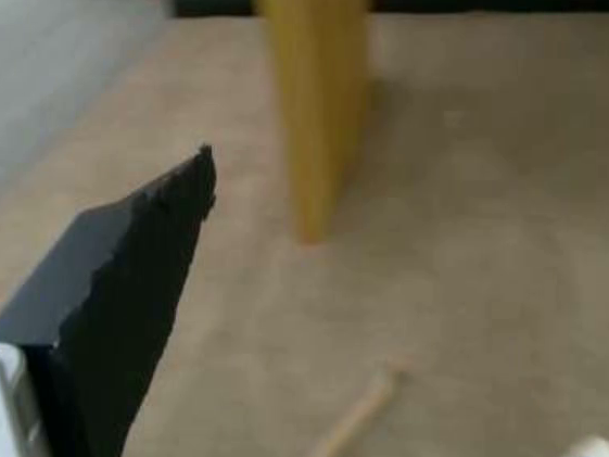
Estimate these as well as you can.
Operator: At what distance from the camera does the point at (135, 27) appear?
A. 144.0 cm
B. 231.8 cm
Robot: A. 144.0 cm
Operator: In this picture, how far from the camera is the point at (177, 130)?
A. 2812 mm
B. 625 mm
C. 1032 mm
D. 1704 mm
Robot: C. 1032 mm
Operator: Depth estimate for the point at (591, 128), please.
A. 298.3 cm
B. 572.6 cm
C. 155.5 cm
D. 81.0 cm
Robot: D. 81.0 cm
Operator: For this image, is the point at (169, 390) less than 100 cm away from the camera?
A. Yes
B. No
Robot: A. Yes
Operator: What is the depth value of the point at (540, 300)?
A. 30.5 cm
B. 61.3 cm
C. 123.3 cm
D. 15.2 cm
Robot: B. 61.3 cm
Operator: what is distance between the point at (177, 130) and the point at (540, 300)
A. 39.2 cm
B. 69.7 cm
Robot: B. 69.7 cm
